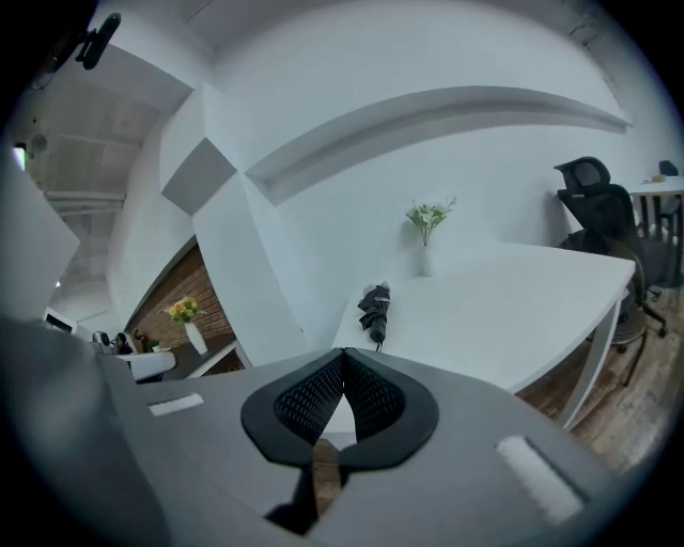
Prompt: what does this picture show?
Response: A gripper's view of a white table with a folded dark umbrella and a vase of flowers on it, in a white-walled office-like room.

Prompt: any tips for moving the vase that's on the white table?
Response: Grip it gently around the body and keep it upright so it doesn't tip over or crush the stems.

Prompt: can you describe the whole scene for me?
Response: It's a wide fisheye view of a bright indoor room with white walls and a wood-look floor. A white table holds a vase of flowers and a folded black umbrella, with a black office chair off to the right. On the left, another vase with yellow and orange flowers stands near a brick wall, and the gripper's dark fingers are at the bottom.

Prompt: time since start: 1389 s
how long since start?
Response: It's been 1389 s since start.

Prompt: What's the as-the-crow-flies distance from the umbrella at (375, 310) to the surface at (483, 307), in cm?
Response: Approximately 26.4 centimetres.

